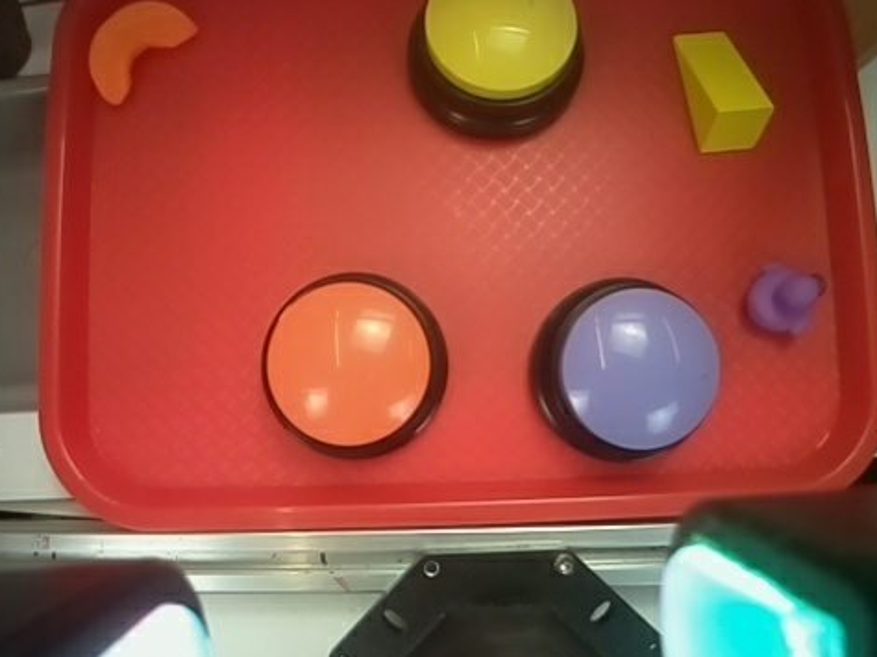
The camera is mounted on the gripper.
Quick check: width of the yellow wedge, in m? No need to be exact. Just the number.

0.03

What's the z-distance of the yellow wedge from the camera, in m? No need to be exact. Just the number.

0.29

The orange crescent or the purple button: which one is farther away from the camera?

orange crescent

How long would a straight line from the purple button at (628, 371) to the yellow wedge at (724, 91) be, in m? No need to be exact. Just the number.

0.15

